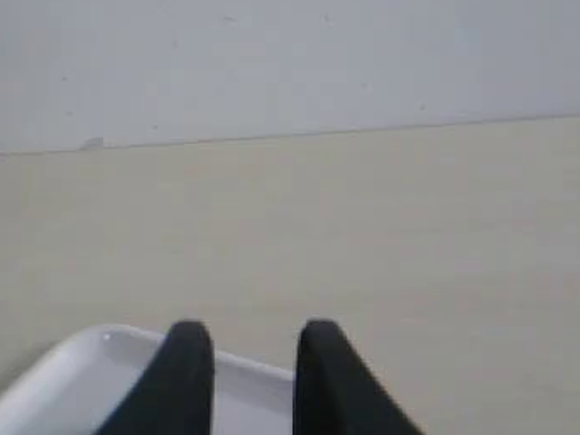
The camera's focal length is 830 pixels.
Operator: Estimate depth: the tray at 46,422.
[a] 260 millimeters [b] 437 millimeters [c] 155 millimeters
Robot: b
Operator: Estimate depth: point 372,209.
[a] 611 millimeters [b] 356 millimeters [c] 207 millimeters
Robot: a
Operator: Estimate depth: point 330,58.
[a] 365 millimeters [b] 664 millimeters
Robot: b
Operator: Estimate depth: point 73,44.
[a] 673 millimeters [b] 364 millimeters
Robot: a
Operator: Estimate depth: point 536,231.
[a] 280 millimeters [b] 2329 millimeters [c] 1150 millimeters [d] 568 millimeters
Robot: d
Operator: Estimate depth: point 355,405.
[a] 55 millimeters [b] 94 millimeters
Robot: b
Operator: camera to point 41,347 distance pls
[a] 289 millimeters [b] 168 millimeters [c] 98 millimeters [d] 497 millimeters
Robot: d
